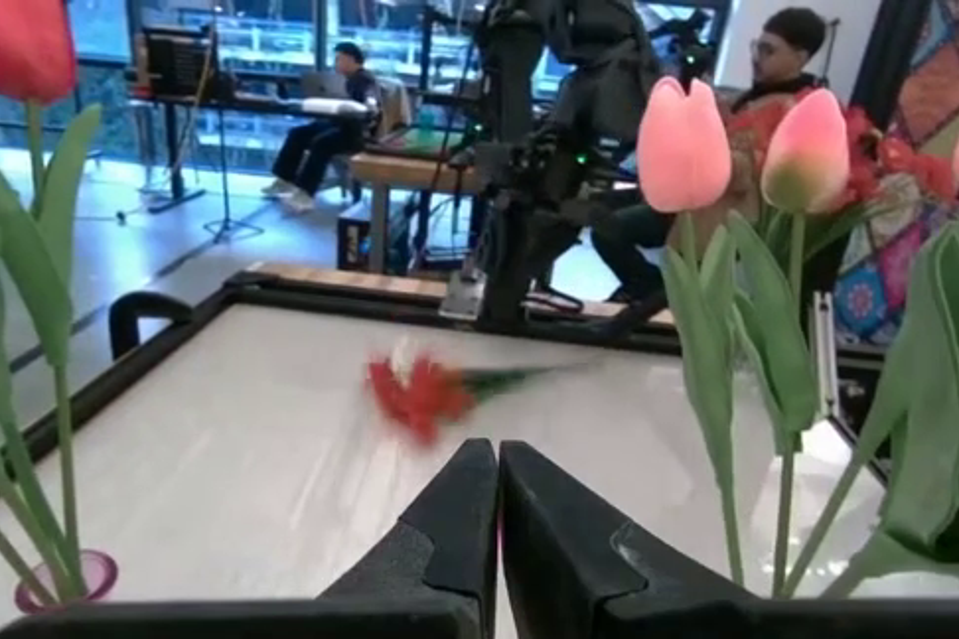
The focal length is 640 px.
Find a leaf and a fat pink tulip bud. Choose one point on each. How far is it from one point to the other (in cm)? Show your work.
Leaf: at (782, 348), depth ≈ 26.7 cm
Fat pink tulip bud: at (681, 141), depth ≈ 22.3 cm
Offset across the image ≈ 9.3 cm
Depth offset = 26.7 - 22.3 = 4.4 cm
Total distance = sqrt(offset across the image^2 + depth offset^2) = sqrt(9.3^2 + 4.4^2) = 10.3 cm
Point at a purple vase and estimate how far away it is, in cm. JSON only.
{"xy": [99, 568], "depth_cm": 27.2}
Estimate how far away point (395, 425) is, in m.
0.605
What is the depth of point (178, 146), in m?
4.149
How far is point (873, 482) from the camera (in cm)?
58.1
